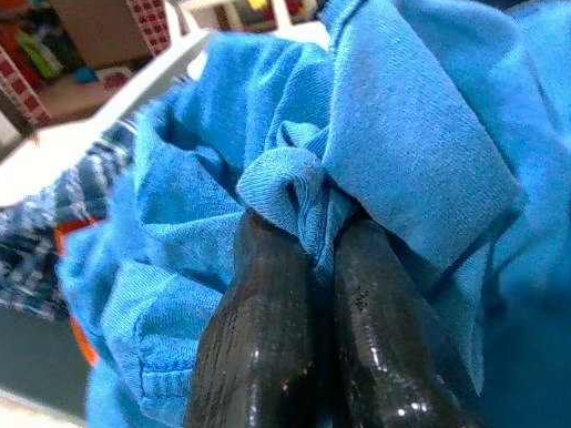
The z-distance from the camera to the spot at pixel <155, 337> is 10.6 centimetres.
Comparing the spot at pixel <6, 75> with the spot at pixel <167, 165>, the object at greater depth is the spot at pixel <6, 75>.
Out of the spot at pixel <171, 264> and the spot at pixel <357, 17>, the one further from the camera is the spot at pixel <171, 264>.
Along the camera's viewing axis, the spot at pixel <559, 77> is 10.5 centimetres out.
The straight-line distance between the spot at pixel <6, 75> and the spot at pixel <171, 264> is 128.2 centimetres.
The spot at pixel <456, 135> appears at a camera distance of 8.6 centimetres.
